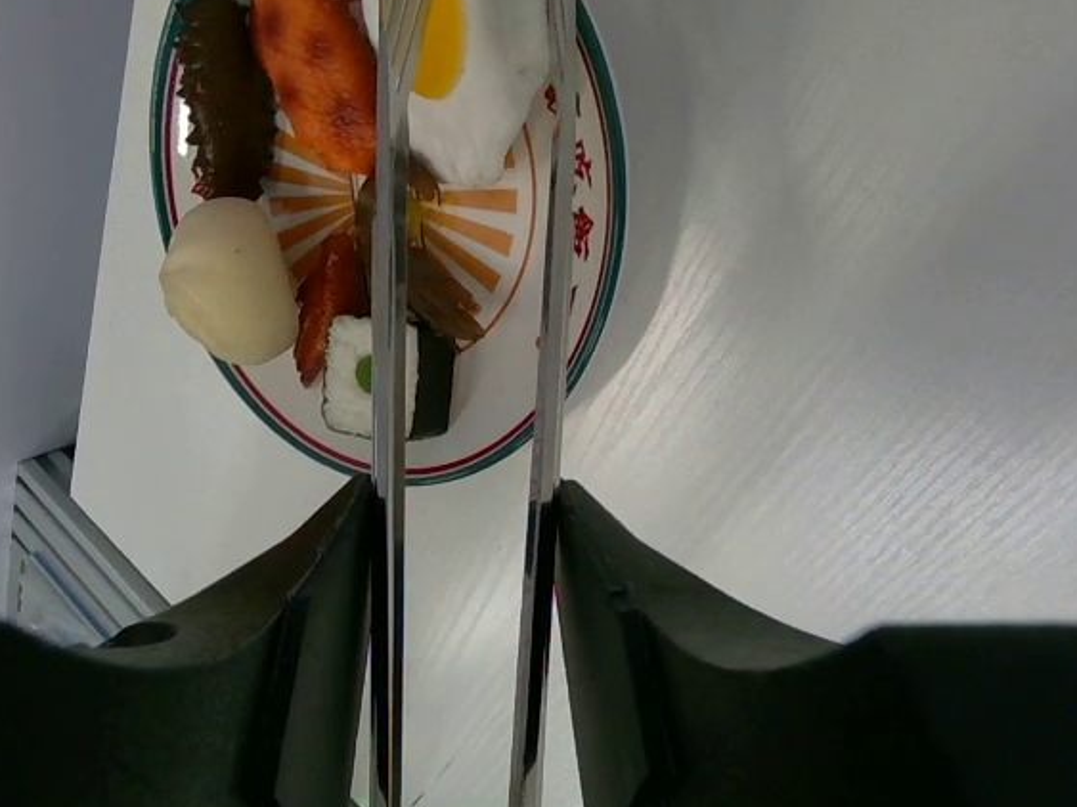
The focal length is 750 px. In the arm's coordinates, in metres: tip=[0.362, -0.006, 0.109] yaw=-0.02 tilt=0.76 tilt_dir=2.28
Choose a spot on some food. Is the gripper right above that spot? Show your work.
Food: pixel (228, 287)
Going straight down, the gripper lands at: (647, 381)
Error right in the image ≈ -0.125 m
Error up in the image ≈ 0.023 m
Image right, in the arm's axes = (cos(yaw), sin(yaw)) = (cos(-0.02), sin(-0.02)) = (1.000, -0.020)
Image up, in the arm's axes = (-sin(yaw), cos(yaw)) = (0.020, 1.000)
Move = error right · image right + error up · image up = -0.125 · (1.000, -0.020) + 0.023 · (0.020, 1.000) = (-0.125, 0.025) m
Target = tip + move = (0.362, -0.006) + (-0.125, 0.025) = (0.237, 0.019) m
Length of the move = √((-0.125)² + 0.025²) = 0.127 m
Lined up (within 0.02 m)? 0.127 ≥ 0.02, so no
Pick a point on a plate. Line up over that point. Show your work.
Plate: pixel (486, 230)
Going straight down, the gripper lands at: (647, 381)
Error right in the image ≈ -0.055 m
Error up in the image ≈ 0.042 m
Image right, in the arm's axes = (cos(yaw), sin(yaw)) = (cos(-0.02), sin(-0.02)) = (1.000, -0.020)
Image up, in the arm's axes = (-sin(yaw), cos(yaw)) = (0.020, 1.000)
Move = error right · image right + error up · image up = -0.055 · (1.000, -0.020) + 0.042 · (0.020, 1.000) = (-0.054, 0.043) m
Target = tip + move = (0.362, -0.006) + (-0.054, 0.043) = (0.308, 0.037) m
Length of the move = √((-0.054)² + 0.043²) = 0.069 m
Lined up before moving (within 0.02 m)? 0.069 ≥ 0.02, so no
